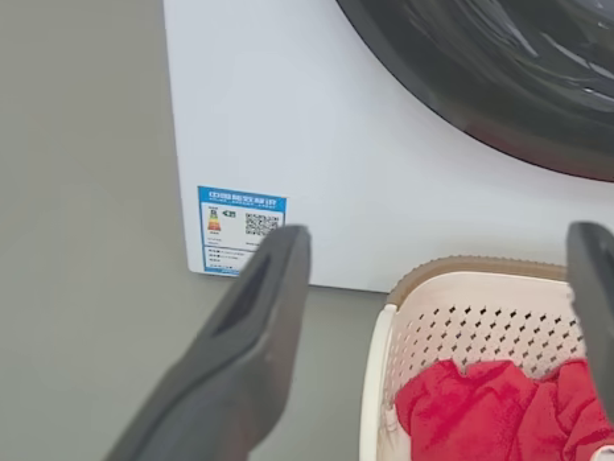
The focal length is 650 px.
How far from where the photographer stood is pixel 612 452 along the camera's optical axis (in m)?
0.430

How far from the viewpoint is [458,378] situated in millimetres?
539

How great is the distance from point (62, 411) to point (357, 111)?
326 millimetres

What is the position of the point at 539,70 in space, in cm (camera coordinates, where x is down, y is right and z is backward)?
(-9.9, 14.2, -38.0)

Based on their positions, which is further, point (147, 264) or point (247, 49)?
point (147, 264)

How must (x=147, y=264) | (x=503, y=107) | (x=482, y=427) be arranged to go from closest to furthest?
1. (x=503, y=107)
2. (x=482, y=427)
3. (x=147, y=264)

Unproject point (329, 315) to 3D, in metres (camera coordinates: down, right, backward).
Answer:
(0.078, 0.023, -0.621)

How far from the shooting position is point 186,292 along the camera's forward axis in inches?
25.03

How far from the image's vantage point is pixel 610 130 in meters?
0.396

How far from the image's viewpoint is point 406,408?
0.537 metres

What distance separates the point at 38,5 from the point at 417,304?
67.2 cm

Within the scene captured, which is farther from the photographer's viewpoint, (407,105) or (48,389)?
(48,389)

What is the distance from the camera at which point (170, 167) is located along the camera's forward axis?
2.431 ft

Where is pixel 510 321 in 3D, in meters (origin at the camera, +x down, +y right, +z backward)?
(0.074, 0.162, -0.506)

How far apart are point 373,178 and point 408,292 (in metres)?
0.092

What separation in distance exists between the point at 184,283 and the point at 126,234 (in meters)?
0.083

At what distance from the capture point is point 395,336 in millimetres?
473

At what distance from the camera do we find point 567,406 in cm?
48.5

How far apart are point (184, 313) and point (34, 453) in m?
0.154

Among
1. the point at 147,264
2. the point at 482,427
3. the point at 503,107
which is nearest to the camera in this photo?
the point at 503,107

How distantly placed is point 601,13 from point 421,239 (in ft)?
0.777

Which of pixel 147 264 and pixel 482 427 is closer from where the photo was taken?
pixel 482 427

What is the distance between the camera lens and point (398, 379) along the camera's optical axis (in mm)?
534
